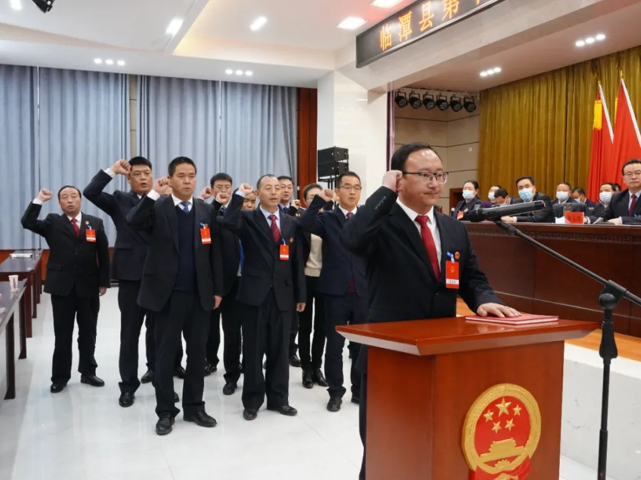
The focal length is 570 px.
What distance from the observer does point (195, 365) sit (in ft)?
10.2

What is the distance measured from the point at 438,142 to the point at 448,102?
0.94 metres

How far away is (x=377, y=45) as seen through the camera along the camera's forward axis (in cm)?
724

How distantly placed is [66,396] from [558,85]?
8787mm

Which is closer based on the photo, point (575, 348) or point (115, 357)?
point (575, 348)

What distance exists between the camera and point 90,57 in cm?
808

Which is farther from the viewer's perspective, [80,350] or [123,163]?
[80,350]

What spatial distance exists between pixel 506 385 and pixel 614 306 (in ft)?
1.53

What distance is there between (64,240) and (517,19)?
4.43 m

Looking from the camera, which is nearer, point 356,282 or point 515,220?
point 356,282

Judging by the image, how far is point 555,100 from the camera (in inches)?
375

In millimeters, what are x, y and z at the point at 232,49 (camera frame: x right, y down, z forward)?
(-1263, -2731, 8213)

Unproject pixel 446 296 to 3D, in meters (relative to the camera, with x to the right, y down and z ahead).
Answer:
(0.39, 0.18, 1.77)

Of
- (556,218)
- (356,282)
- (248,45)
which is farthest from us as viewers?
(248,45)

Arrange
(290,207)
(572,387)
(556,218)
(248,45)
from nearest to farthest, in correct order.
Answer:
(572,387) < (290,207) < (556,218) < (248,45)

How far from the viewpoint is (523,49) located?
330 inches

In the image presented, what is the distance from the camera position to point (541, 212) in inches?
210

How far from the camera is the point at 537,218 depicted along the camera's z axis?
533 centimetres

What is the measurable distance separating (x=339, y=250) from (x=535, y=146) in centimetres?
748

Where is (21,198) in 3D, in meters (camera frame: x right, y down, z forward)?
(-4.62, -0.65, 8.81)

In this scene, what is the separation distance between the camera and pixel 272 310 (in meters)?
3.32

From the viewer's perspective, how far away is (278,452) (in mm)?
2779

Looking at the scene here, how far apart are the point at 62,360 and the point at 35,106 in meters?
6.44
